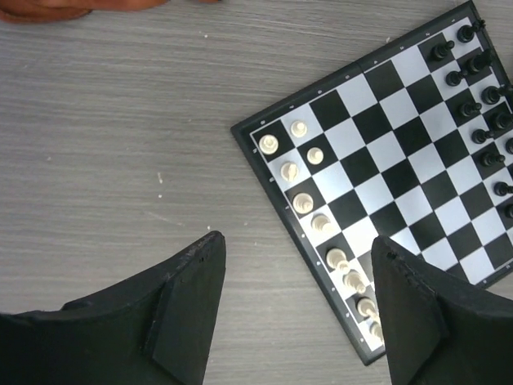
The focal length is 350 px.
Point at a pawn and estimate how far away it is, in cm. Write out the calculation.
Location: (441, 49)
Opposite edges: (431, 56), (454, 44)
Size in the image = sqrt((454 - 431)**2 + (56 - 44)**2) = 26 px
Real size ~ 2.4 cm
Distance = focal length * real size / size in the image = 350 * 2.4 / 26 = 32.3 cm
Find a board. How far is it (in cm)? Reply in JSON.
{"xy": [400, 183], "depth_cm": 36.2}
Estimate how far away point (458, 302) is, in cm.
7.4
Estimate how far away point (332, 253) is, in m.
0.349
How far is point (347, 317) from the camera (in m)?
0.363
